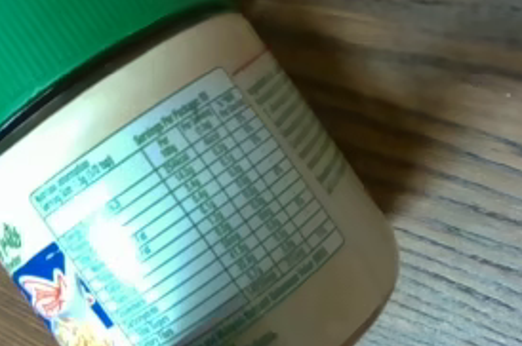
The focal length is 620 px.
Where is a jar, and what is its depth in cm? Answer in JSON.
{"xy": [180, 221], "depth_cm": 9.9}
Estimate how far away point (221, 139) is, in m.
0.101
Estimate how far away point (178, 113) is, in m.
0.099
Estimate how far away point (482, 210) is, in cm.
13.2
